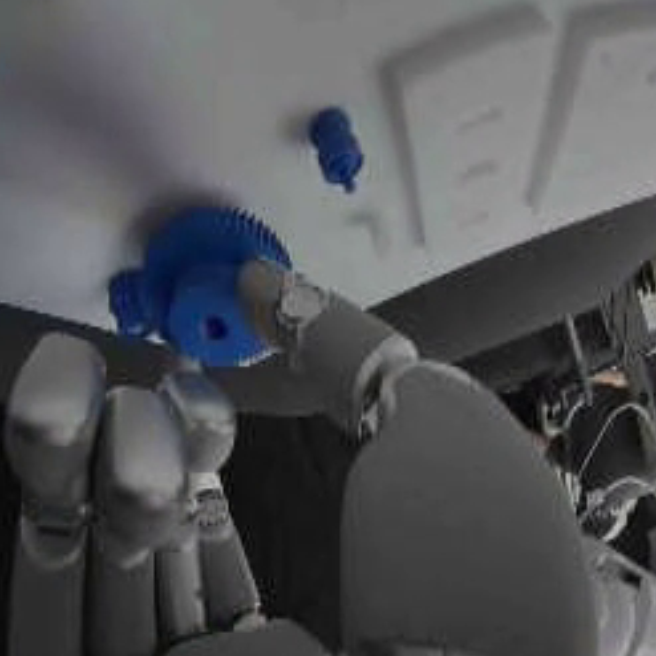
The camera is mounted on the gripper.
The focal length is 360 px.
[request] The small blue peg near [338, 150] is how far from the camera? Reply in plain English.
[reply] I'd estimate 11 centimeters.
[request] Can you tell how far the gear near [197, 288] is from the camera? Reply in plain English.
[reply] Depth: 11 centimeters.
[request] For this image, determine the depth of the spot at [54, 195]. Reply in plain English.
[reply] That's 9 centimeters.
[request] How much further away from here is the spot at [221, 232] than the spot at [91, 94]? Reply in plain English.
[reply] Looks like 5 centimeters.
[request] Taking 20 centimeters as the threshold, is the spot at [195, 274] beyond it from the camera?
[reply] No
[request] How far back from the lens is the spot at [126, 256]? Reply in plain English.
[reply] Estimated at 13 centimeters.
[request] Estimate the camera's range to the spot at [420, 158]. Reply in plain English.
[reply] Roughly 13 centimeters from the viewpoint.
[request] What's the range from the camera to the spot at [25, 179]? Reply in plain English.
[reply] I'd estimate 8 centimeters.
